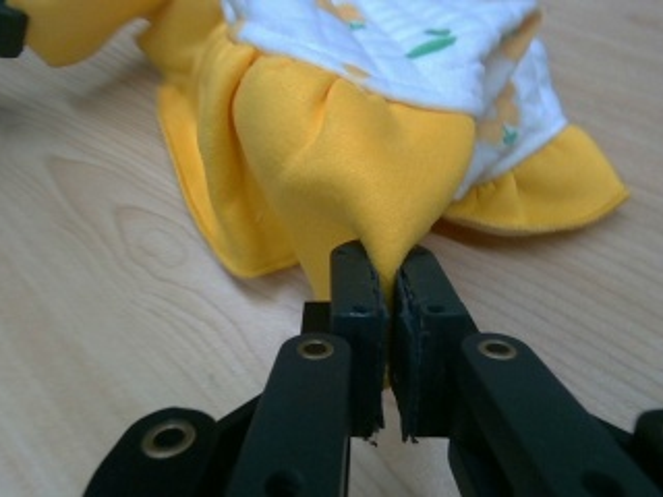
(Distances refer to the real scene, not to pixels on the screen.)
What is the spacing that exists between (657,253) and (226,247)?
0.482ft

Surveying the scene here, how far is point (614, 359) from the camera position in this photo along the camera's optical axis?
5.13 inches

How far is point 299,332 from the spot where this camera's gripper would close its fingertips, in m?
0.048

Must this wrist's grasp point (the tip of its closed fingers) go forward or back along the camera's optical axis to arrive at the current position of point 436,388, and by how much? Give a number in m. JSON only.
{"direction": "back", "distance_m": 0.037}

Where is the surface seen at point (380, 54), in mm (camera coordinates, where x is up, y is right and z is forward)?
(51, 13, 118)

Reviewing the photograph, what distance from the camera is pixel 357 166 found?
97mm

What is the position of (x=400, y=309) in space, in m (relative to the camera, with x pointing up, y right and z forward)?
(-0.012, 0.013, 0.085)

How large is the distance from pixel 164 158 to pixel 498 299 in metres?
0.154

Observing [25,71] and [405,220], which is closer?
[405,220]

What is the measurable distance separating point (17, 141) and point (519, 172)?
235 millimetres

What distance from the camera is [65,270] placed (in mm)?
177

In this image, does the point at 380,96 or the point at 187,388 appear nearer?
the point at 380,96

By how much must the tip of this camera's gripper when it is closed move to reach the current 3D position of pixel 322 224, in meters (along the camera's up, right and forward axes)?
(0.012, -0.013, 0.000)

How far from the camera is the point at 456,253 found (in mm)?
157

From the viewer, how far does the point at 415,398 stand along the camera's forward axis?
0.076 m

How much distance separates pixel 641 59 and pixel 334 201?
0.184 meters

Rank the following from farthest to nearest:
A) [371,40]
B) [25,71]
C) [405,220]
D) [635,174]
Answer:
[25,71] → [635,174] → [371,40] → [405,220]

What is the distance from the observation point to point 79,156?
8.43 inches

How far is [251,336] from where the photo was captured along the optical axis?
151 mm

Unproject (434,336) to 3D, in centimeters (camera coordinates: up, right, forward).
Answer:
(-1.4, 1.7, 7.4)

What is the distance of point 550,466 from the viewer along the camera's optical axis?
4.6cm

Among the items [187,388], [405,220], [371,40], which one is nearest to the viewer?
[405,220]

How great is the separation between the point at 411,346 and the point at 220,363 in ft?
0.290

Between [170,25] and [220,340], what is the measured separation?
0.493ft

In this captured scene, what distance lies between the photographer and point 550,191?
0.154m

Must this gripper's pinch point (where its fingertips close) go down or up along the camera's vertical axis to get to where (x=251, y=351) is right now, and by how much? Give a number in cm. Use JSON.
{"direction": "down", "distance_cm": 2.7}

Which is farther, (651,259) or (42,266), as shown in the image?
(42,266)
